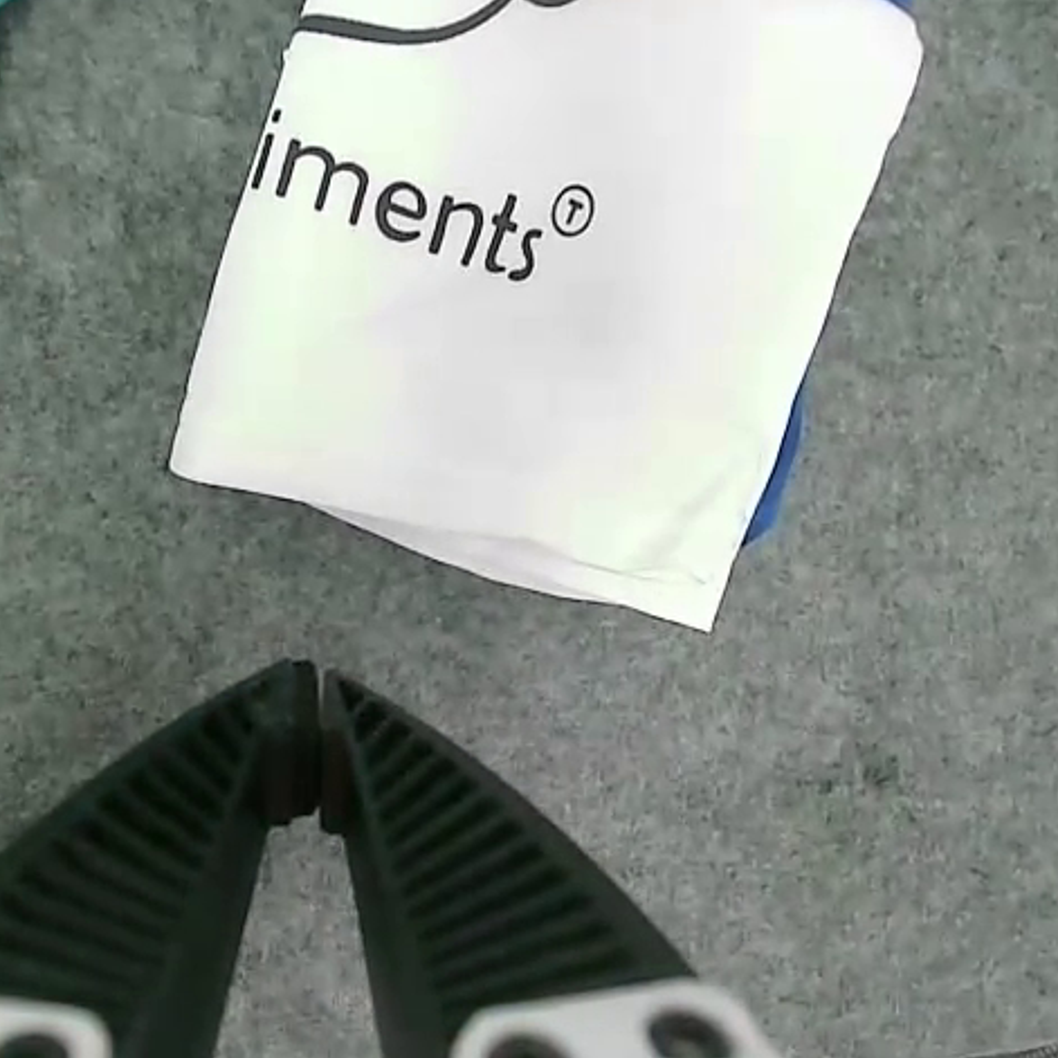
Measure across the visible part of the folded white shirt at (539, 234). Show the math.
Real size ≈ 14.0 cm
Edge pixels: (257, 147), (823, 323)
Size in the image = √((823 − 257)² + (323 − 147)²) = 593 px
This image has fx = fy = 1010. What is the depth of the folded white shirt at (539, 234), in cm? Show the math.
Distance from the camera = focal length × real size / size in the image = 1010 × 14.0 / 593 = 23.8 cm
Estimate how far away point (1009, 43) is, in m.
0.305
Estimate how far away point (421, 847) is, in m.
0.099
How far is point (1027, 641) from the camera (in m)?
0.326
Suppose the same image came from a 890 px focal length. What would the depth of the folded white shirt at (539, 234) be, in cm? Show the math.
Distance from the camera = focal length × real size / size in the image = 890 × 14.0 / 593 = 21.0 cm
